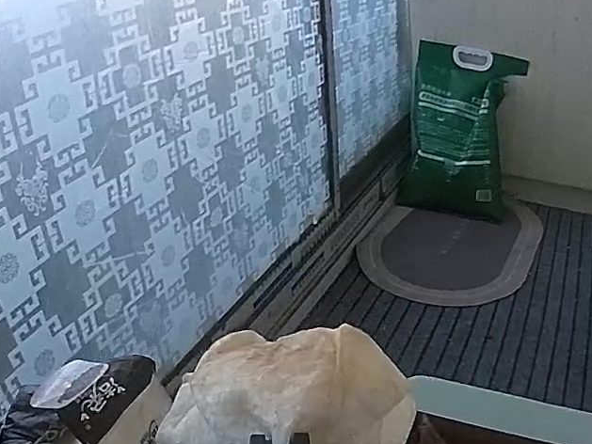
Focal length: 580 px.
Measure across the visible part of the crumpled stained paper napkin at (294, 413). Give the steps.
Physical span ≈ 6.4 cm
Endpoints: (164, 418), (416, 409)
Span in the image = √((416 − 164)² + (418 − 409)²) = 252 px
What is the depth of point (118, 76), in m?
0.567
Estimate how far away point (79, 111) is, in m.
0.533
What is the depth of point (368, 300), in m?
1.113
